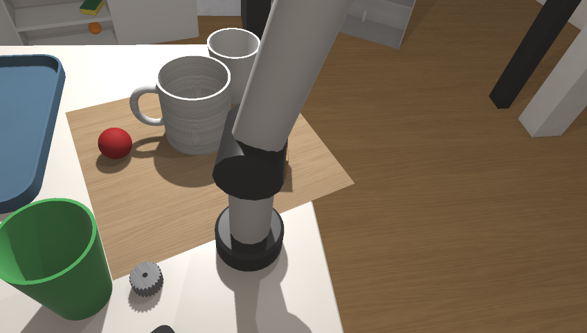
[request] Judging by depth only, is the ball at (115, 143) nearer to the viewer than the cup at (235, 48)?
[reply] Yes.
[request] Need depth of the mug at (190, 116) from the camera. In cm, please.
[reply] 48.1 centimetres.
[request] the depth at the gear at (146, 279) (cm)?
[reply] 40.0 centimetres.
